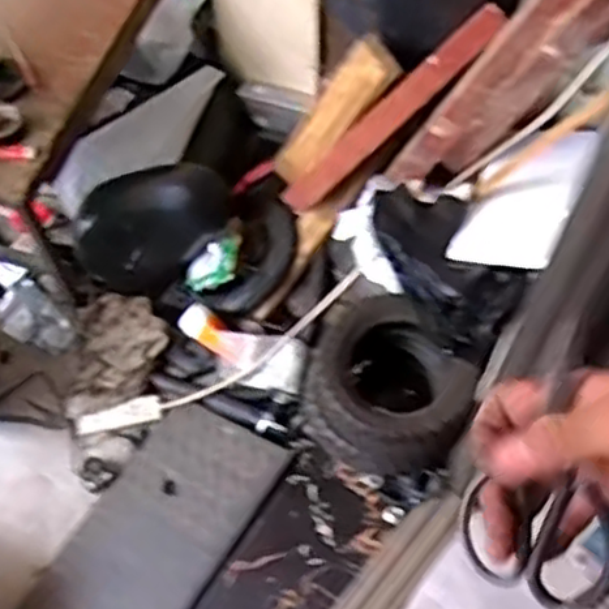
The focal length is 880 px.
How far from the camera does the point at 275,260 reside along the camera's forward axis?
1.60 metres

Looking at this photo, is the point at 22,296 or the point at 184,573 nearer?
the point at 184,573

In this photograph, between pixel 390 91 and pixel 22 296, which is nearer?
pixel 390 91

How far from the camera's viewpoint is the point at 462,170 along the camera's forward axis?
4.881ft

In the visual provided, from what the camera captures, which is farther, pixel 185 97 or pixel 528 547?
pixel 185 97

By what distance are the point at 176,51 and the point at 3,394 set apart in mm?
731

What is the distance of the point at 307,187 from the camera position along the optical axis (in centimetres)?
156.2

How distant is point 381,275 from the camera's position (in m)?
1.46

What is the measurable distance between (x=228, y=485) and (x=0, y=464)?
0.40 m

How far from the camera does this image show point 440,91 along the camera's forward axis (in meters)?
1.44

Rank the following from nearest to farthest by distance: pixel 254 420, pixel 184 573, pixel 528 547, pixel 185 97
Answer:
pixel 528 547 → pixel 184 573 → pixel 254 420 → pixel 185 97

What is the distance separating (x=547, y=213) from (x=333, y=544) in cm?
61.1

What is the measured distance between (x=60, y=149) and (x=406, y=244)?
585mm

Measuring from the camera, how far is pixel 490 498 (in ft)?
1.54

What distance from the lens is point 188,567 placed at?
1.38 metres

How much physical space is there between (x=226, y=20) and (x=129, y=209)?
1.463 ft

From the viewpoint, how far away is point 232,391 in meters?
1.56

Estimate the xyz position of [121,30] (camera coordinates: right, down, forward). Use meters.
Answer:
(-0.314, -0.471, 1.534)

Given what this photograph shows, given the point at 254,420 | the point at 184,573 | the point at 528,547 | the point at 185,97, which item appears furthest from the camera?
the point at 185,97

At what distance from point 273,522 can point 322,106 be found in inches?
28.64

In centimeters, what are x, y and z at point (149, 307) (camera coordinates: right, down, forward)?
(-27.9, 0.5, 159.4)

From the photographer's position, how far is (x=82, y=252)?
1570mm

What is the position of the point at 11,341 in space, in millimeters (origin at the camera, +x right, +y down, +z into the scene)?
(-543, 68, 1643)
